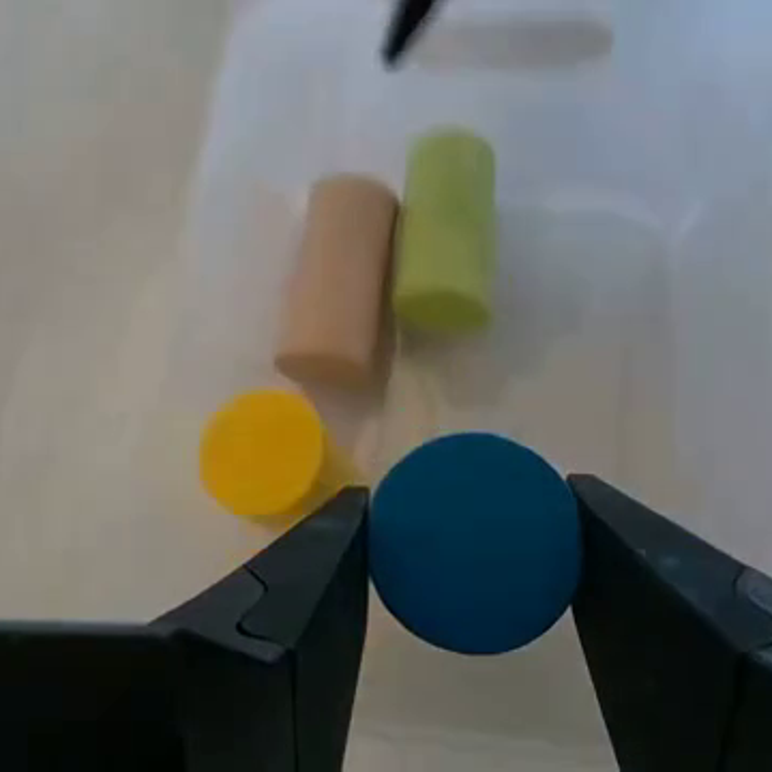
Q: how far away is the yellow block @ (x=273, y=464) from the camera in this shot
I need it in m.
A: 0.150 m.
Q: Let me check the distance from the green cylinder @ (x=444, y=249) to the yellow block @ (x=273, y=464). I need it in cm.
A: 8.5 cm.
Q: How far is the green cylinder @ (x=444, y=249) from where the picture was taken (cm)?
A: 19.8 cm.
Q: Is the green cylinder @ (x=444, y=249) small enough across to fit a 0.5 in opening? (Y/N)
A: N.
